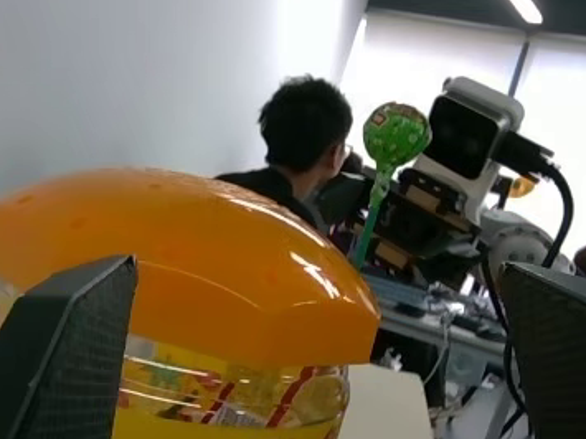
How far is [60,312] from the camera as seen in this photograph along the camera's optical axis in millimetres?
73

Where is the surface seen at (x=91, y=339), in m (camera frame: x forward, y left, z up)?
(0.081, 0.025, -0.015)

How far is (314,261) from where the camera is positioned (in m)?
0.199

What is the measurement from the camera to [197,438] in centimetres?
16.7

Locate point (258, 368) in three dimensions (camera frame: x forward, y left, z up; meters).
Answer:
(0.174, 0.010, -0.040)

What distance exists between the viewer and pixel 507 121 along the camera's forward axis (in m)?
0.403

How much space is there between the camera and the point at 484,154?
0.399 meters

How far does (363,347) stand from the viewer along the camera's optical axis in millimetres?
200

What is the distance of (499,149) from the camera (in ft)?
1.336

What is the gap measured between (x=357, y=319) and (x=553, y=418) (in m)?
0.111

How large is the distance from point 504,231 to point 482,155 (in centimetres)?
8.9

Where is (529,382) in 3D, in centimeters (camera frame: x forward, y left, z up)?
(9.4, -3.4, -2.4)

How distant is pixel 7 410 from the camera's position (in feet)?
0.197

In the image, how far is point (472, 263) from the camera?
0.452 metres
